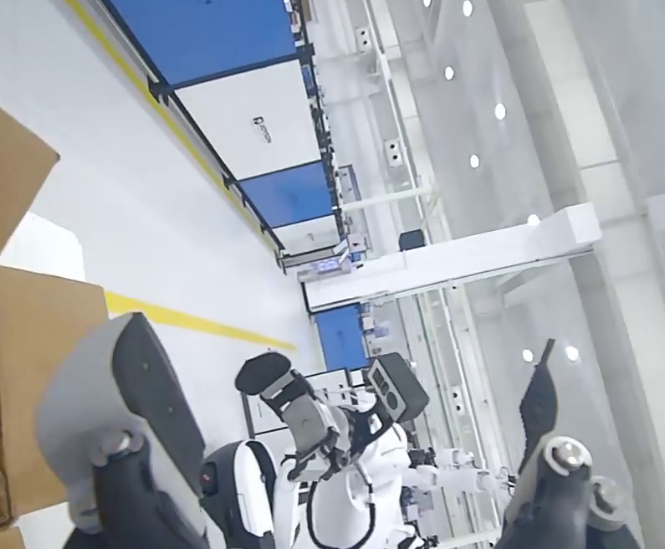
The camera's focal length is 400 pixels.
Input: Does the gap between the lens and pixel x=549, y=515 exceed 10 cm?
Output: No.
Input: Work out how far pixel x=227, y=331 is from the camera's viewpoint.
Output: 329 cm.
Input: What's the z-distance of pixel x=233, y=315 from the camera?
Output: 356 cm.
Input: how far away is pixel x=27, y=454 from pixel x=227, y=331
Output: 301 cm.
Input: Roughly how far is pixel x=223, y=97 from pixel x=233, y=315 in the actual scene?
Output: 173 cm.
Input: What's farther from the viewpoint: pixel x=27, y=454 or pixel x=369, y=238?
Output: Pixel x=369, y=238.
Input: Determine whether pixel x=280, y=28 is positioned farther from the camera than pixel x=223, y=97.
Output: No.
